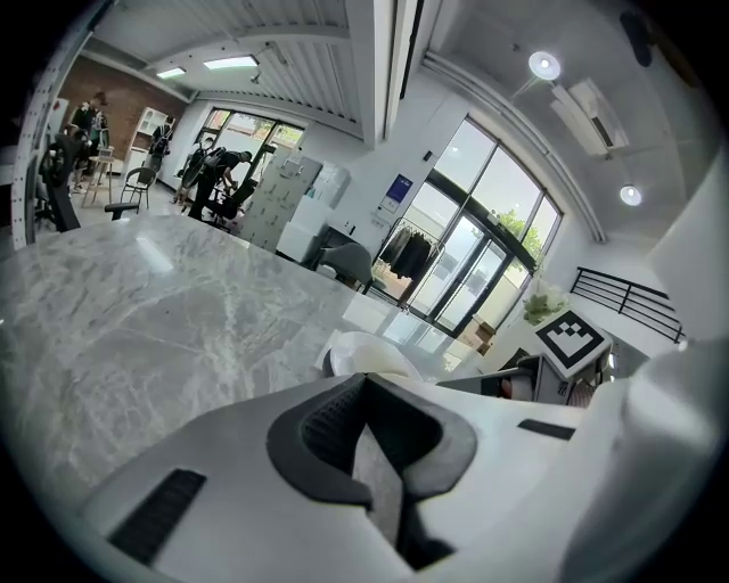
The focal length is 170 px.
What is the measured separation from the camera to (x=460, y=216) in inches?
118.66

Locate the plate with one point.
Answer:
(367, 352)

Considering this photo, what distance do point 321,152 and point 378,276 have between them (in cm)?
261.0

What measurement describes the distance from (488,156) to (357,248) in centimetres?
374.4

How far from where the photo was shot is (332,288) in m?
0.438

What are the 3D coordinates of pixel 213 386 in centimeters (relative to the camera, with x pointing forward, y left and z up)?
(10.4, 12.3, -7.8)

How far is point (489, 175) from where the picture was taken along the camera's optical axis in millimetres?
2711

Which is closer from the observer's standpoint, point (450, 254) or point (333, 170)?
point (333, 170)

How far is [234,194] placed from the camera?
251.4 cm

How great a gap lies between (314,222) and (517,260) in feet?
14.330

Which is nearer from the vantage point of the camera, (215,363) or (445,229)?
(215,363)

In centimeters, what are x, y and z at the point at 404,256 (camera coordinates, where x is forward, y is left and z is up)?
(279.5, -68.3, 57.6)

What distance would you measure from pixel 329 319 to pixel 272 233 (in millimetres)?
2896

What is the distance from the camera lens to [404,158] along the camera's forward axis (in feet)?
8.438

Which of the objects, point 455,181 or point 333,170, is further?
point 455,181

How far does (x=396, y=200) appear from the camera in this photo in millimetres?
2796

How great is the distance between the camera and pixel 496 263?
325.3 cm

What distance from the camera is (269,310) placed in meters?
0.231
